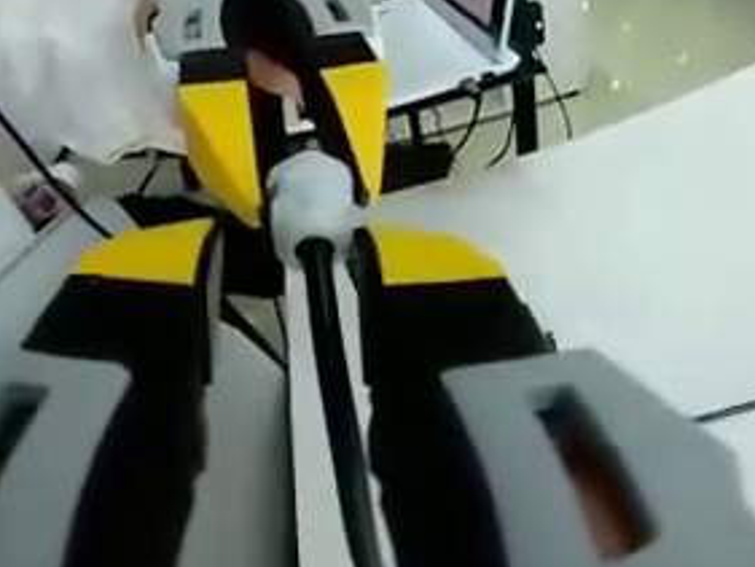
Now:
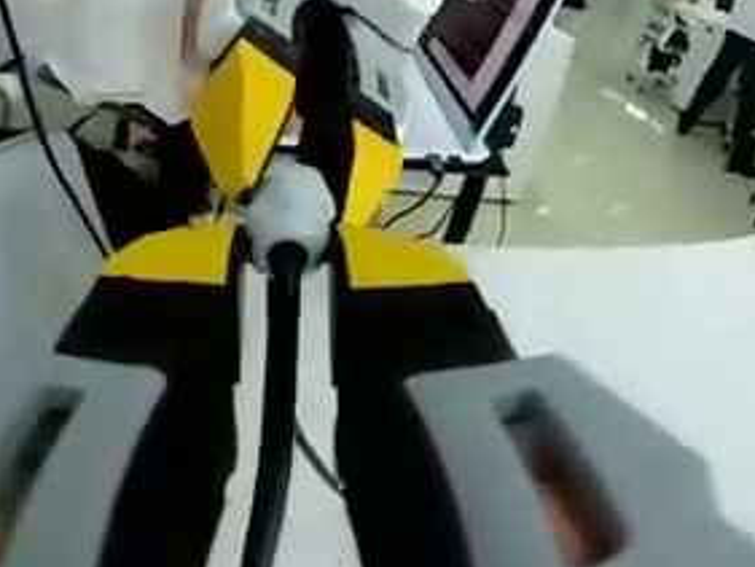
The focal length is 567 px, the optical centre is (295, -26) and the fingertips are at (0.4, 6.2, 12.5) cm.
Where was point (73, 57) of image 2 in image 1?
[76, 130]
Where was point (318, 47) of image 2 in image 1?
[263, 22]
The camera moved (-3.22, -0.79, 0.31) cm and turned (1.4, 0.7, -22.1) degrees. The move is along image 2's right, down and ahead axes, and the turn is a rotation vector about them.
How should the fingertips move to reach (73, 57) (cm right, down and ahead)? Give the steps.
Match in image 1: (76, 130)
Lens distortion: too large to triangulate
Depth by eye ≈ 30.3 cm
Right of the camera ≈ -12.6 cm
Down from the camera ≈ 4.7 cm
Offset = (right, down, depth) - fingertips = (-12.6, 4.7, 30.3) - (0.4, 6.2, 12.5) = (-13.0, -1.5, 17.8) cm
If I closed now, would that point be between the fingertips? no
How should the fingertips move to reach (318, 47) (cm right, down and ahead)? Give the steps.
Match in image 1: (263, 22)
Lens distortion: small
With the camera's turn undone = (263, 22) rotated by (-1.4, -0.7, 22.1) degrees = (238, 19)
Parallax in x = 238 - 318 = -80 px
Pixels from centre = 238 - 295 = -57 px
Depth = (focal length · move right - pixels from centre · move ahead) / parallax = (567 · (-3.22) - (-57) · 0.31) / (-80) = (-1825.74 - (-17.67)) / (-80) = -1808.07 / (-80) = 22.6 cm
Right of the camera = (x - centre x) · depth / focal length = (318 - 295) · 22.6 / 567 = 0.9 cm
Down from the camera = (y - centre y) · depth / focal length = (47 - (-26)) · 22.6 / 567 = 2.9 cm
Offset = (right, down, depth) - fingertips = (0.9, 2.9, 22.6) - (0.4, 6.2, 12.5) = (0.5, -3.3, 10.1) cm
If I closed now, would that point be between the fingertips? no
